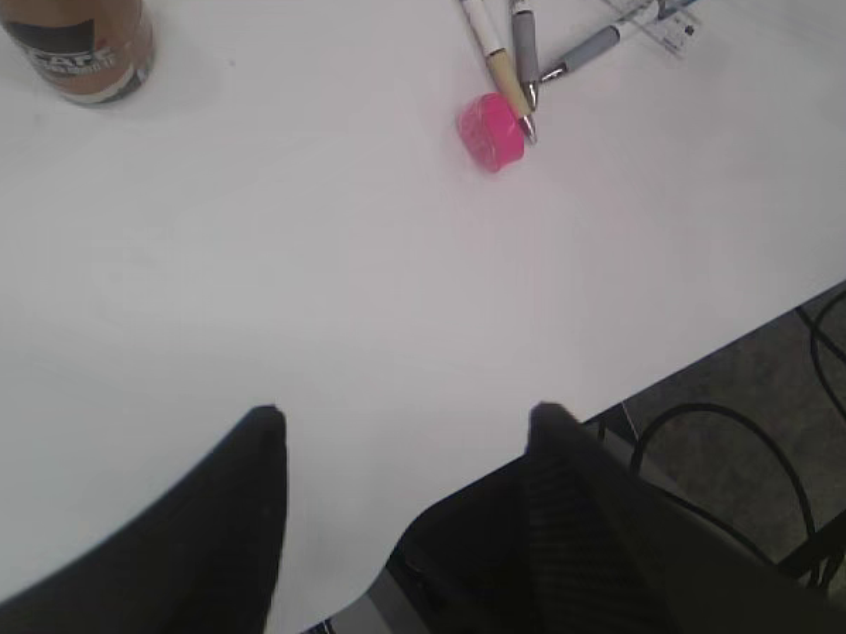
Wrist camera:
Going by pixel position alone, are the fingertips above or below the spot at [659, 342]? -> below
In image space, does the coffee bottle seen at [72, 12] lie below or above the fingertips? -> above
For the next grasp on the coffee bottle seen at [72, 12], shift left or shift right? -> left
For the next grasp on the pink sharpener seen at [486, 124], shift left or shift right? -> right
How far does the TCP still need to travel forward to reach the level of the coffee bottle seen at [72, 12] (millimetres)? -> about 177 mm
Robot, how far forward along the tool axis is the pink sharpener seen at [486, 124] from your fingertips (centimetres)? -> about 26.1 cm
